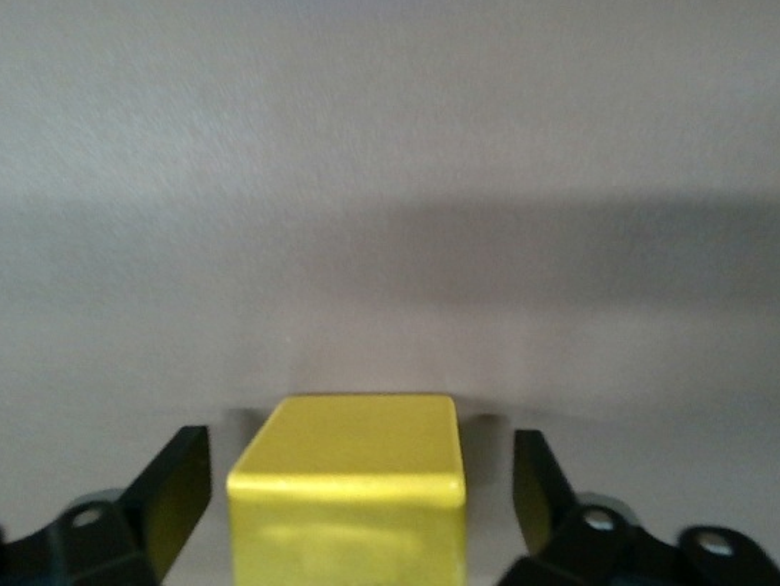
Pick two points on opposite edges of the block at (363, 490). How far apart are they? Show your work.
True size ~ 4.9 cm
Edges: (227, 490), (465, 490)
Apparent size = 465 - 227 = 238 px
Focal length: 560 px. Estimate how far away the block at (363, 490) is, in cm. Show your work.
Depth = focal length * true size / apparent size = 560 * 4.9 / 238 = 11.5 cm
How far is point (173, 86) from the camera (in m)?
0.152
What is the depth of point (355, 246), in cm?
15.4
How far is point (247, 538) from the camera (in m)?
0.112
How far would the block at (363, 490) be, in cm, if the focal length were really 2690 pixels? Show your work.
Depth = focal length * true size / apparent size = 2690 * 4.9 / 238 = 55.4 cm
